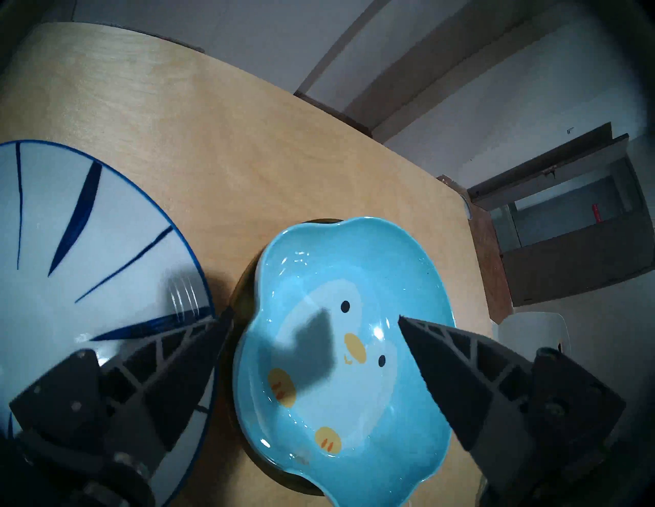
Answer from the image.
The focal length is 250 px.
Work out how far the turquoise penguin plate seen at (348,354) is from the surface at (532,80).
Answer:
~2057 mm.
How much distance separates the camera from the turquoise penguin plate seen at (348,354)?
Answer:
~216 mm.
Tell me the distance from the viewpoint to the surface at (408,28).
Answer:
~1156 mm.
